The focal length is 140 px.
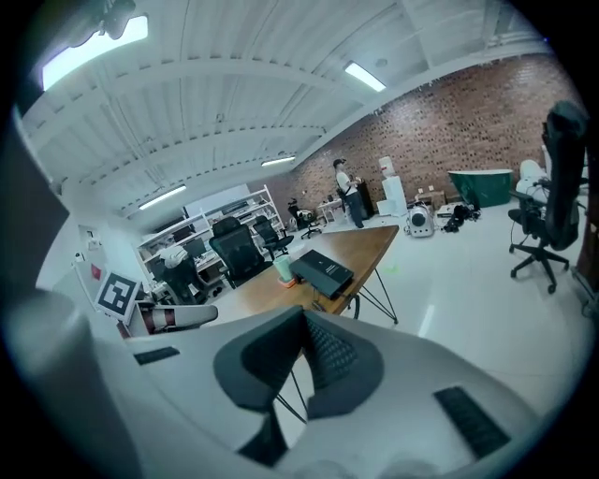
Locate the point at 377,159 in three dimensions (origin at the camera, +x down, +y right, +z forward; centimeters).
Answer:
(-171.5, 164.7, 261.7)

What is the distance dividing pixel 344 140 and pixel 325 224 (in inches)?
94.17

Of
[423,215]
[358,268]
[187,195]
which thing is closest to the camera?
[358,268]

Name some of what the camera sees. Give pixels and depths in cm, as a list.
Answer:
- telephone (324, 268): 41.7 cm

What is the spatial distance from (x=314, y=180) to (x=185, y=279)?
4.13 metres

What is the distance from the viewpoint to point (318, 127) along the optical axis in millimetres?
3101

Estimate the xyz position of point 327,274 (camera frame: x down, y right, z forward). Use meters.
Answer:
(0.104, 0.074, 0.398)

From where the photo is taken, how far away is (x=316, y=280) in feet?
1.29

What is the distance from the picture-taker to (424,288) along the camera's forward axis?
88.4 centimetres

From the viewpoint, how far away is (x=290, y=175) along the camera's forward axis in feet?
16.79

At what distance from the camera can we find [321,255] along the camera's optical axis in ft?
1.53

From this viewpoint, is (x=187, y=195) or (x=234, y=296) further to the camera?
(x=187, y=195)

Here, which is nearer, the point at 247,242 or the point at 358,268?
the point at 358,268

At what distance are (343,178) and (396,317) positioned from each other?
2.36 meters

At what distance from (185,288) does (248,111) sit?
270.6cm

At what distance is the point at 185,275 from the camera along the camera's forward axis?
56.41 inches

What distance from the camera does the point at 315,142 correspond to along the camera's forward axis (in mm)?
3574

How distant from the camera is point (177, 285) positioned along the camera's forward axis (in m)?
1.34
